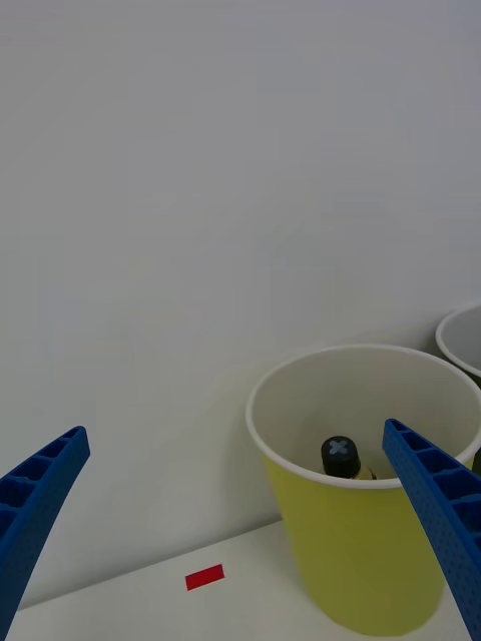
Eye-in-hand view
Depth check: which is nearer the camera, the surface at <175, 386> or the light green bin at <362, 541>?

The light green bin at <362, 541>.

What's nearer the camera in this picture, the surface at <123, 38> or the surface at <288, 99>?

The surface at <123, 38>.

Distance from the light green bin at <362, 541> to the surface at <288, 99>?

0.386 m.

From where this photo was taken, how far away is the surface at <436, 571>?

0.351 m.

